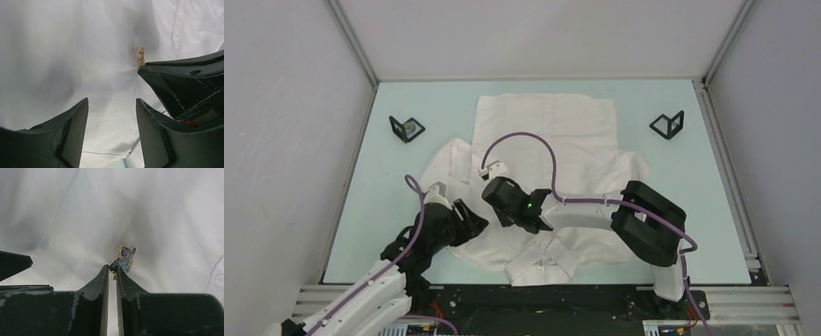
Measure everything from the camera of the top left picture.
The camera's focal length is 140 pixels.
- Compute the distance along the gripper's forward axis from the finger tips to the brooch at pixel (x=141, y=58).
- roughly 0.077 meters
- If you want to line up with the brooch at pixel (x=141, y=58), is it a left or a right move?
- right
